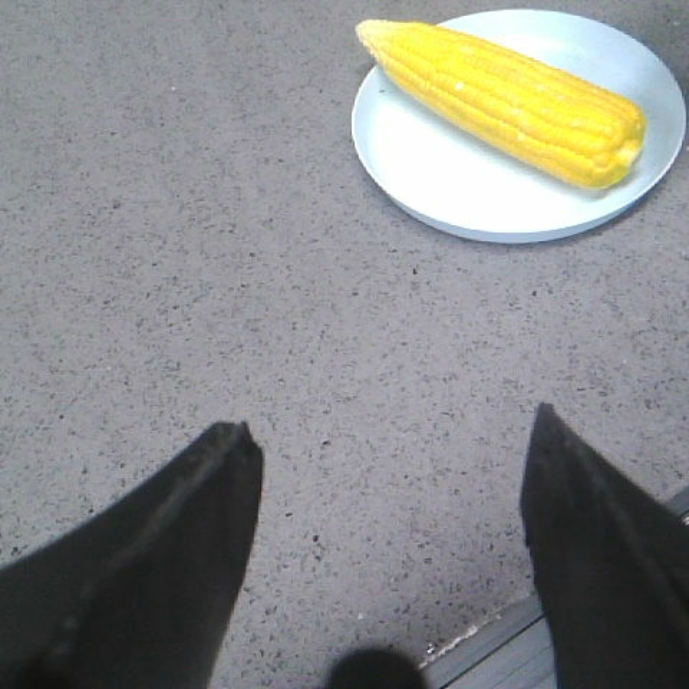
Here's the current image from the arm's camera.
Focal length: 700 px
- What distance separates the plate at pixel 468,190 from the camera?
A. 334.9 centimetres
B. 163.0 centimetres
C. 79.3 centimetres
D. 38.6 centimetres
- D
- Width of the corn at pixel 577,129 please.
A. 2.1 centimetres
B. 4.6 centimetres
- B
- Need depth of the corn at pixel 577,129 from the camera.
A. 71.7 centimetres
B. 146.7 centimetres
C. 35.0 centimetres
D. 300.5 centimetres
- C
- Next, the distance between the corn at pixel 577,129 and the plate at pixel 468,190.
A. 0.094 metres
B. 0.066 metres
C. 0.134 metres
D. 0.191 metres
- B
